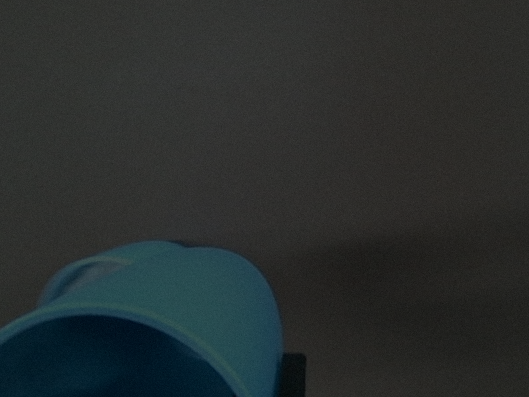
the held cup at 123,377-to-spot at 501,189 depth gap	169 mm
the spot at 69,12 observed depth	385 mm
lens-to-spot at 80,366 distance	174 mm
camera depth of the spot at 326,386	394 mm
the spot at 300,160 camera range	376 mm
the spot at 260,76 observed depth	372 mm
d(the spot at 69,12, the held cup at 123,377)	292 mm
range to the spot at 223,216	388 mm
